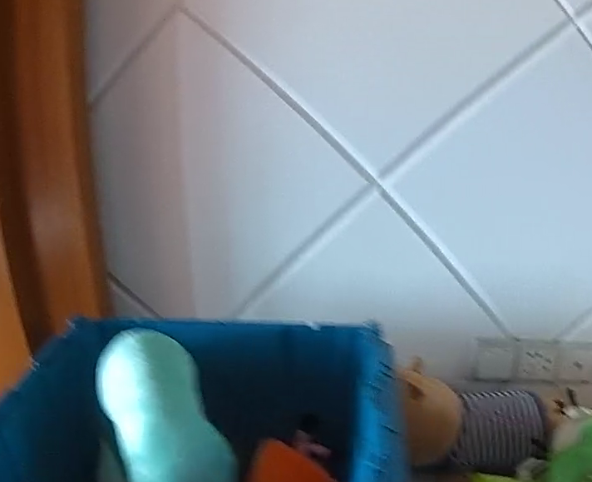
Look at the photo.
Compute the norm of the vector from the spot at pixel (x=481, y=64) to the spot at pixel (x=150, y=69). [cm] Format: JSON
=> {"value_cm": 49}
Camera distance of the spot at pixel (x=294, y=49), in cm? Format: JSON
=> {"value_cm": 73}
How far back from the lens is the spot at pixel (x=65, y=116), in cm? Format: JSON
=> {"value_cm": 67}
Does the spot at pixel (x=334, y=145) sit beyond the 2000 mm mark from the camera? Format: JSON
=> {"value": false}
